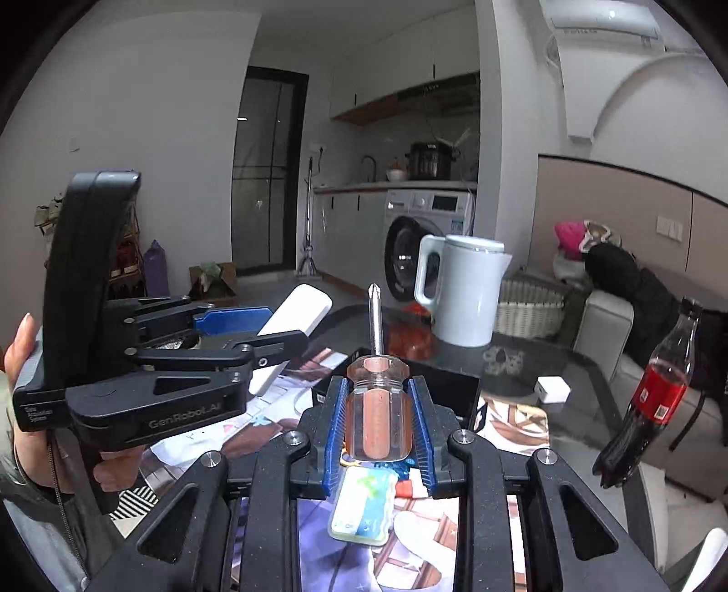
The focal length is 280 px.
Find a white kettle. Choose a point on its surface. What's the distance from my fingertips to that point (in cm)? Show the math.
Where the fingertips would meet: at (379, 392), depth ≈ 12.9 cm
White kettle: at (463, 307), depth ≈ 56.5 cm
Forward = object depth - fingertip depth = 56.5 - 12.9 = 43.6 cm
Right of the fingertips ≈ 18.0 cm
Down from the fingertips ≈ -5.4 cm
Straight-line distance = √(forward² + right² + down²) = √(43.6² + 18.0² + (-5.4)²) = 47.5 cm
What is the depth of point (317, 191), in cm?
246.2
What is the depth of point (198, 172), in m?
1.349
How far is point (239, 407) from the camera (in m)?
0.101
